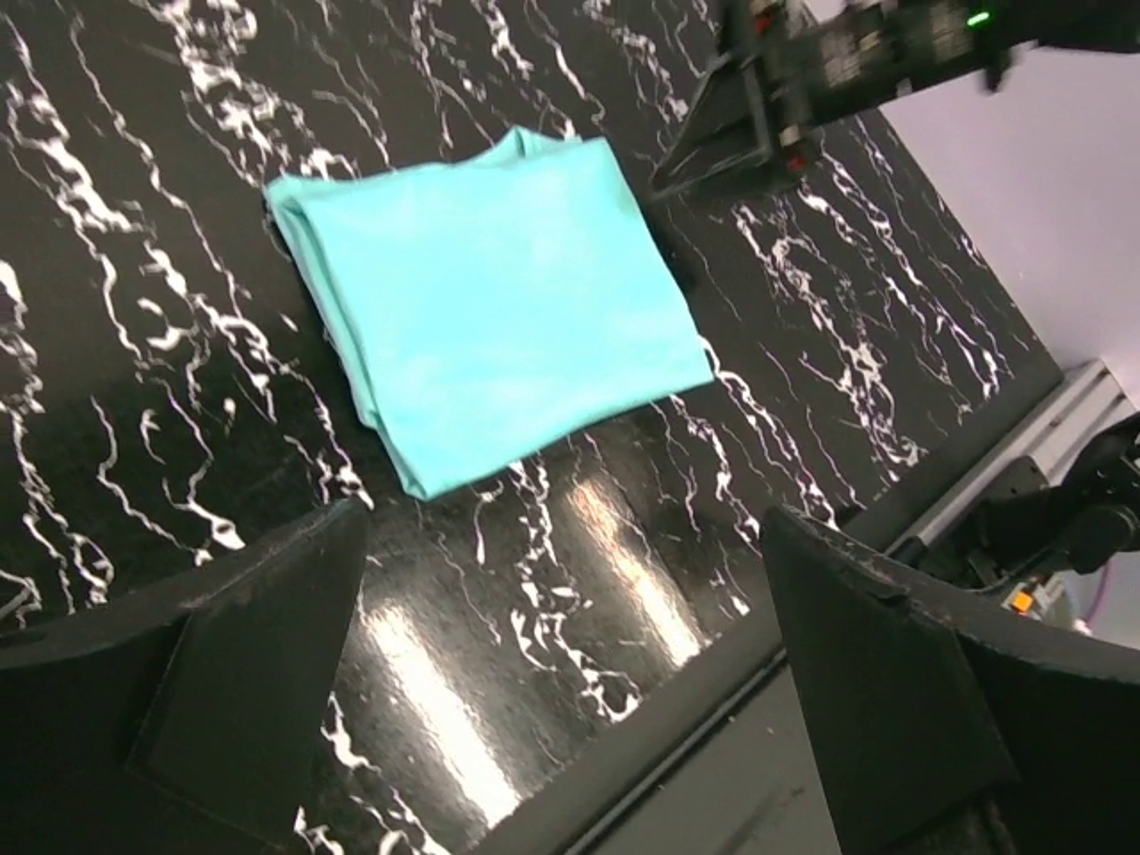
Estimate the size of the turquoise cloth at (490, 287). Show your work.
Real size ≈ 18.9 cm
Endpoints: (438, 164), (556, 439)
Size in the image = √((556 − 438)² + (439 − 164)²) = 299 px
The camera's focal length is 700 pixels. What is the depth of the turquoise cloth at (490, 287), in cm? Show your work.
Depth = focal length × real size ÷ size in the image = 700 × 18.9 ÷ 299 = 44.2 cm
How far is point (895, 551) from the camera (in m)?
0.523
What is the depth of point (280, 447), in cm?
36.8
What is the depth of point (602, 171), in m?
0.486
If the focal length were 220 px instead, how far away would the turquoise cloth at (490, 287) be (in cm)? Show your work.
Depth = focal length × real size ÷ size in the image = 220 × 18.9 ÷ 299 = 13.9 cm
